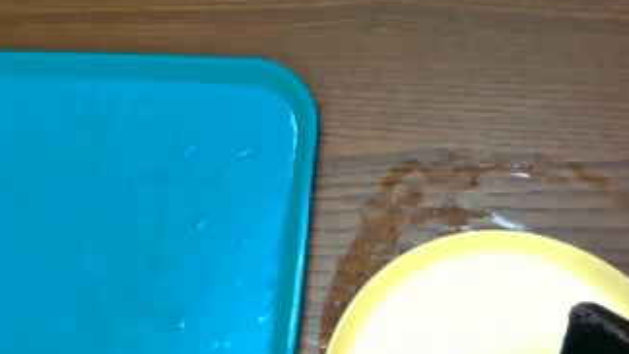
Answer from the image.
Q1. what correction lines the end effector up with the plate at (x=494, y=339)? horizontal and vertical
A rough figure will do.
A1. right: 12 cm; down: 18 cm

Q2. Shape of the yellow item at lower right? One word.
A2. Round

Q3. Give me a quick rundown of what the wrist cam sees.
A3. A blue tray with some droplets on it sits at the left on a brown wood-grain surface. At the lower right is a round yellow plate with a bright, washed-out middle, and there's a wet patch on the wood around its upper left edge. A dark piece, probably part of the gripper, pokes in at the bottom right corner.

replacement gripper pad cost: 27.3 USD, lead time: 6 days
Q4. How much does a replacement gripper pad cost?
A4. 27.3 USD

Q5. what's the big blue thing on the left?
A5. a tray

